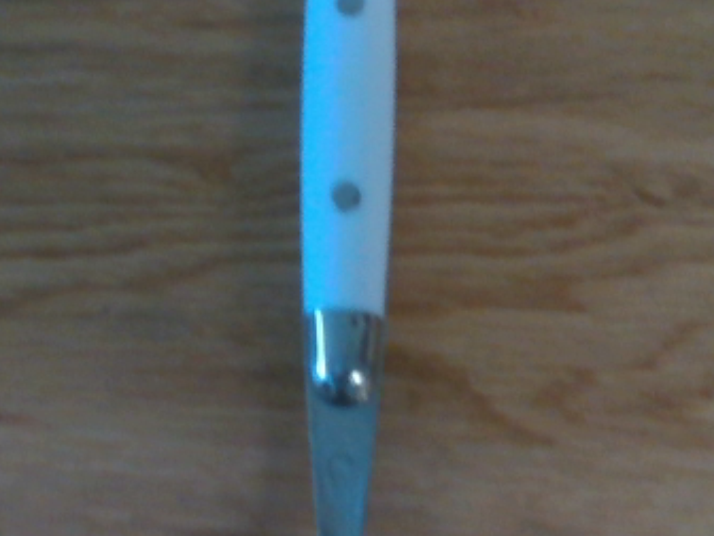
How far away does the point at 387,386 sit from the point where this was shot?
221 millimetres

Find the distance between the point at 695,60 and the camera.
240 millimetres

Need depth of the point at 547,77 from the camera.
237 millimetres

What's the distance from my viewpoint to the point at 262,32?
236 millimetres

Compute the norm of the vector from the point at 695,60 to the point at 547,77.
27 millimetres

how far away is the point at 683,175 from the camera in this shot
234 millimetres

